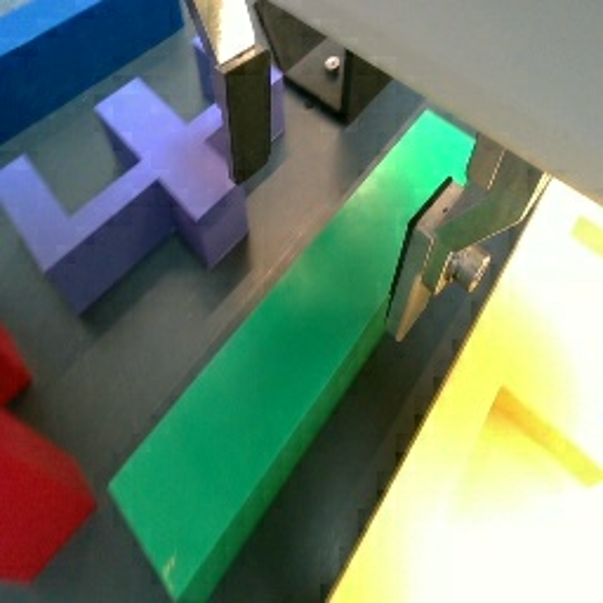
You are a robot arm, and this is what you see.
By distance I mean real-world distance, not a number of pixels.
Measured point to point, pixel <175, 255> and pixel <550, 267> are 7.0 in apart.
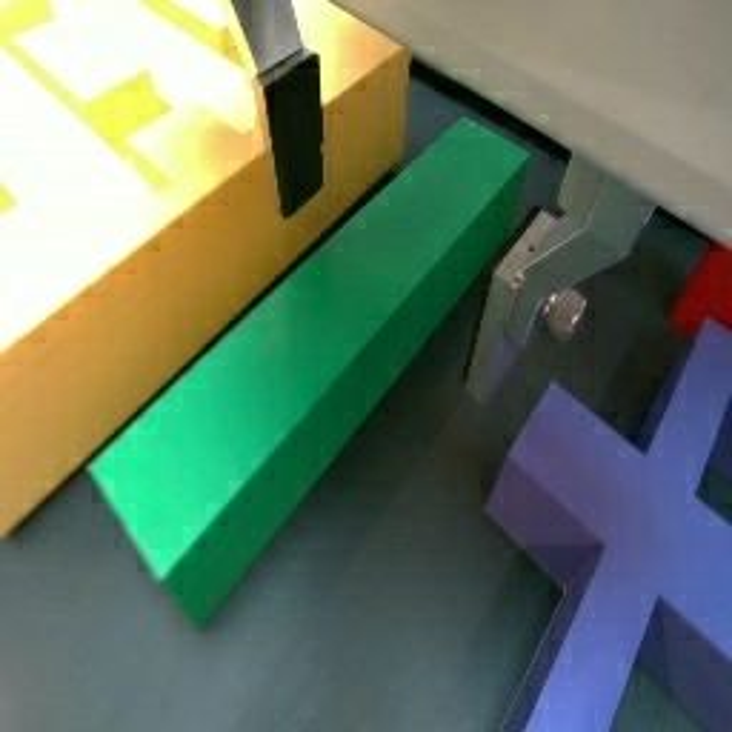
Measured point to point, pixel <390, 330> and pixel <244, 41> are 3.3 in apart.
